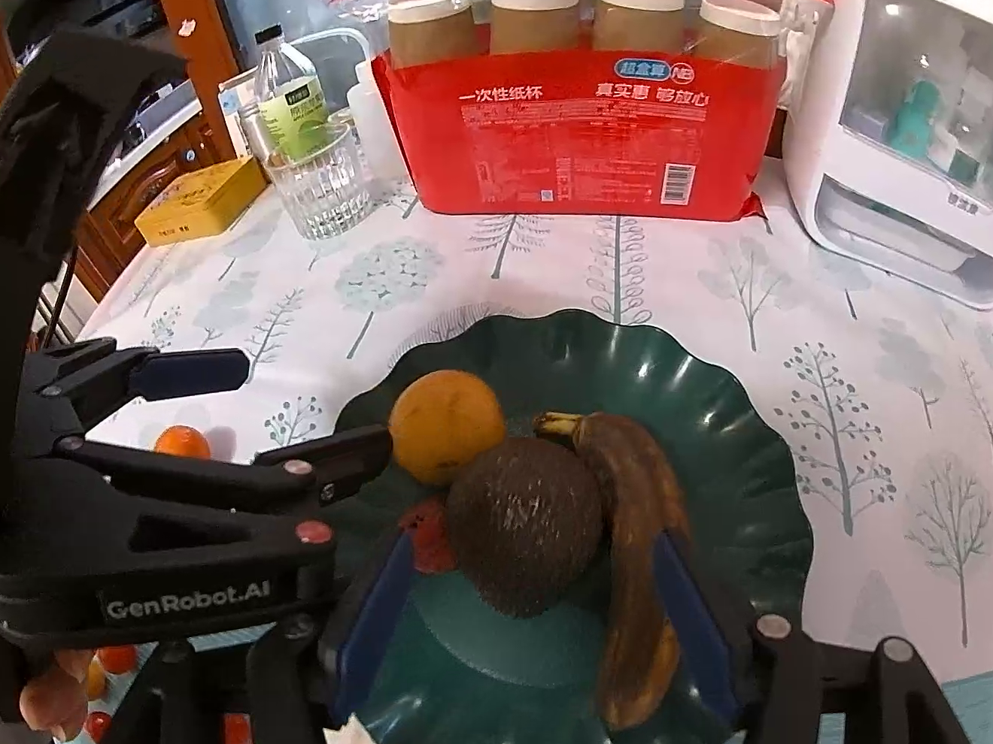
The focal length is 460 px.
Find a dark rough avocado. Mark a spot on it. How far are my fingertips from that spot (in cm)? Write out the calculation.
Where the fingertips would meet: pixel (537, 540), depth ≈ 12.9 cm
Dark rough avocado: pixel (525, 509), depth ≈ 16.5 cm
Forward = object depth − fingertip depth = 16.5 − 12.9 = 3.6 cm
Right of the fingertips ≈ -0.4 cm
Down from the fingertips ≈ -0.2 cm
Straight-line distance = √(forward² + right² + down²) = √(3.6² + (-0.4)² + (-0.2)²) = 3.6 cm
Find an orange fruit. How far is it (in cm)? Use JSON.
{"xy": [446, 417], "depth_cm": 19.4}
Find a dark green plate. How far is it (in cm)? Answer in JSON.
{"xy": [479, 699], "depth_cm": 17.0}
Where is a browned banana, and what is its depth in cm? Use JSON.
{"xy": [638, 485], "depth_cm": 18.4}
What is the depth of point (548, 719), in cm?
16.3
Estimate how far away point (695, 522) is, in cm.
20.0
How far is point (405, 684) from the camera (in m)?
0.169
